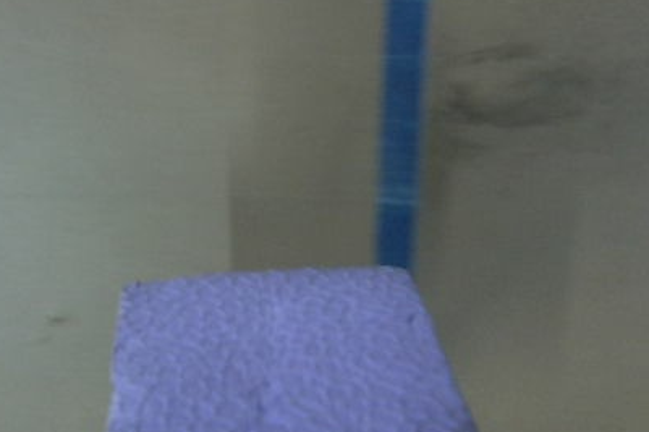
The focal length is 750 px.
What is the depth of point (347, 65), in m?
0.184
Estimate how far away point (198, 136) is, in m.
0.192
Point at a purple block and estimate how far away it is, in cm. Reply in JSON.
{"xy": [287, 419], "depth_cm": 12.3}
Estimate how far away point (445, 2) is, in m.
0.179
